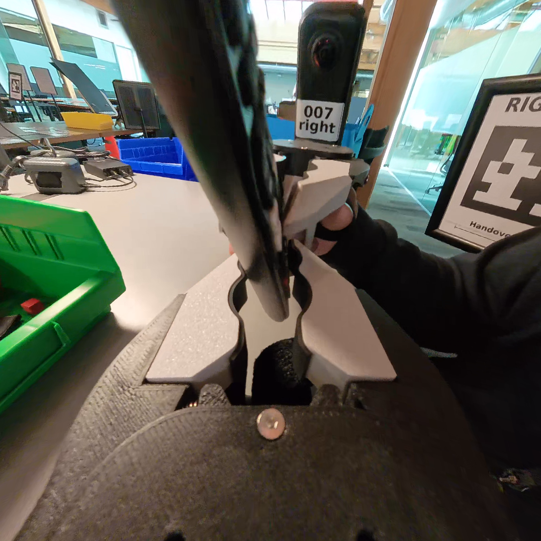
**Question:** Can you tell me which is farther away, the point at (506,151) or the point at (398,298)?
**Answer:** The point at (506,151).

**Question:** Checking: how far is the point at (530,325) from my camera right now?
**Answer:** 204 millimetres.

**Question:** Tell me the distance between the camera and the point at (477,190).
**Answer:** 470 millimetres.

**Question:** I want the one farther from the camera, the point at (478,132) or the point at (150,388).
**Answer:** The point at (478,132).

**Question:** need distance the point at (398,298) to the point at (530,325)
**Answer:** 109 millimetres.

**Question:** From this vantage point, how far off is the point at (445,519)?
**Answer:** 38 millimetres.

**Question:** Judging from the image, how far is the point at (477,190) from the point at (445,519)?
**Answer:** 624 millimetres.

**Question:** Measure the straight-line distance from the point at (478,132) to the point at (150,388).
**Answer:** 656 millimetres.

